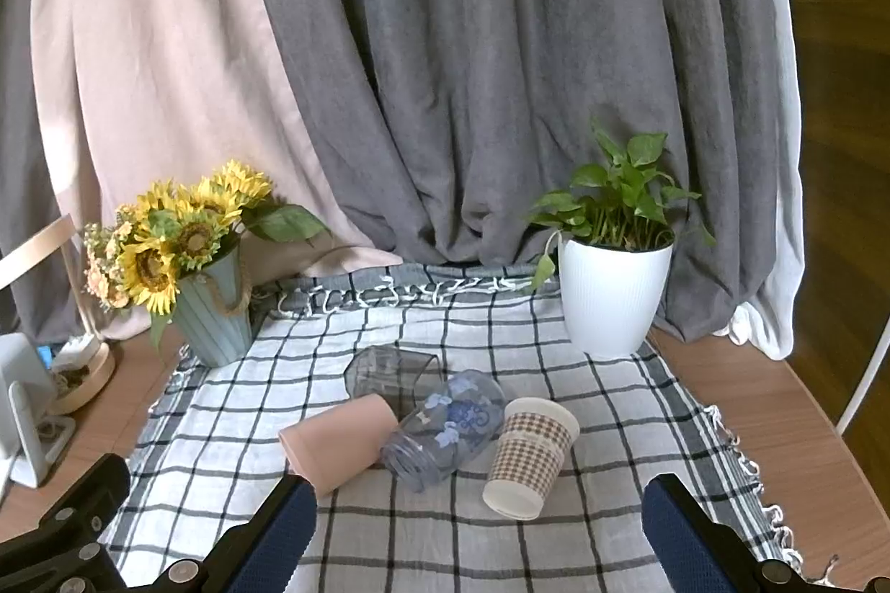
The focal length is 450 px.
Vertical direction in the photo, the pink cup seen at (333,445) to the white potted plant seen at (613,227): up.
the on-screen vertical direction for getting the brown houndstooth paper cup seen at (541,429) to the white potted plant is up
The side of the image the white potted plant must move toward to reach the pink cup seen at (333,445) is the left.
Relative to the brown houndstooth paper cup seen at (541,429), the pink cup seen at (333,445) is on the left in the image.
